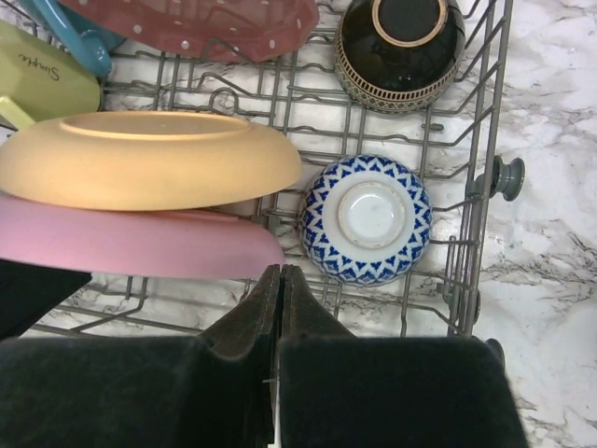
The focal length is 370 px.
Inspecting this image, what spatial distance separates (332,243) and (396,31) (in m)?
0.163

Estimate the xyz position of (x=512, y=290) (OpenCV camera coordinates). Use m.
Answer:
(0.186, 0.056, 0.320)

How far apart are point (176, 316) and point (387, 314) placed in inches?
7.91

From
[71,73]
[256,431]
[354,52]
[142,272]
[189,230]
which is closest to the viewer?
[256,431]

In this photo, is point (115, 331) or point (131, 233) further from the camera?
point (115, 331)

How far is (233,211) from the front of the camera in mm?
348

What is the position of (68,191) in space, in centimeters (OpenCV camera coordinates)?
(-11.1, -1.7, 17.2)

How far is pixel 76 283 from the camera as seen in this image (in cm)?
19.4

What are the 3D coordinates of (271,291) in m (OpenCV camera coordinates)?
(-0.009, 0.020, 0.111)

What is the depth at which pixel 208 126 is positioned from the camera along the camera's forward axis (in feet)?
0.841

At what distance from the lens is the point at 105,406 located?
3.0cm

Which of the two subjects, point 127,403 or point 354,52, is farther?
point 354,52

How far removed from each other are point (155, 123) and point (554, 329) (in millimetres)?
364

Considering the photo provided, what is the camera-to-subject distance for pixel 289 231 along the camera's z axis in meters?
0.343

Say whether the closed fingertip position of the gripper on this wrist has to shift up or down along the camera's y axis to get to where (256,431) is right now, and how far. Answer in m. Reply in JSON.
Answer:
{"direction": "down", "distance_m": 0.019}

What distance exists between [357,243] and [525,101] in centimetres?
20.9

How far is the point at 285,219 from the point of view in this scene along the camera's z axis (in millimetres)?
344

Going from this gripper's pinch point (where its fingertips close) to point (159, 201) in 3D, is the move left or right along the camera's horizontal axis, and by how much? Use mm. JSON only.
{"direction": "left", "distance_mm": 63}

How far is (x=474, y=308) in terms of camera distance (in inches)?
9.14

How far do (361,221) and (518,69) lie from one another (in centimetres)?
21.0

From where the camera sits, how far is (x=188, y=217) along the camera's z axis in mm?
200

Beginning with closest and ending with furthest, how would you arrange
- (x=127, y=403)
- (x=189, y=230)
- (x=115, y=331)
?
(x=127, y=403)
(x=189, y=230)
(x=115, y=331)

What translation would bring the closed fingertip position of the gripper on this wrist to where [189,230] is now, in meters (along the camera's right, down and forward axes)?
(-0.051, -0.018, 0.038)

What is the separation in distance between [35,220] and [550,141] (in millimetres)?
381

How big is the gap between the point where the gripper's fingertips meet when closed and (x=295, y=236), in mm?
194

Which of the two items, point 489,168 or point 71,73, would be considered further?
point 71,73

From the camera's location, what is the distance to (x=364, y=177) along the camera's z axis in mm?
277
